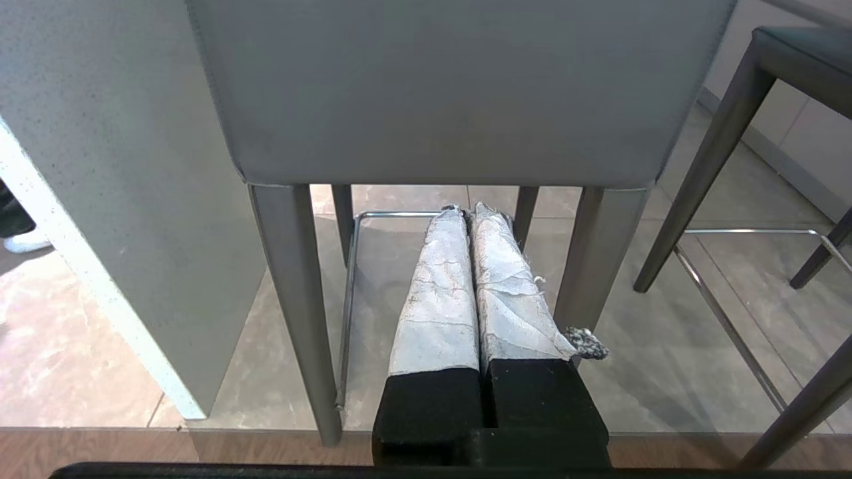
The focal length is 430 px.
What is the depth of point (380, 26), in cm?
28.3
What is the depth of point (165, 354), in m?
0.620
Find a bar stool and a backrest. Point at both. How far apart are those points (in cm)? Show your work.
Bar stool: at (797, 55), depth ≈ 56.9 cm
Backrest: at (486, 92), depth ≈ 31.4 cm
Difference across the image ≈ 47.1 cm
Depth difference = 56.9 − 31.4 = 25.5 cm
Straight-line distance = √(difference across the image² + depth difference²) = √(47.1² + 25.5²) = 53.6 cm
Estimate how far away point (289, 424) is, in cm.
74.2
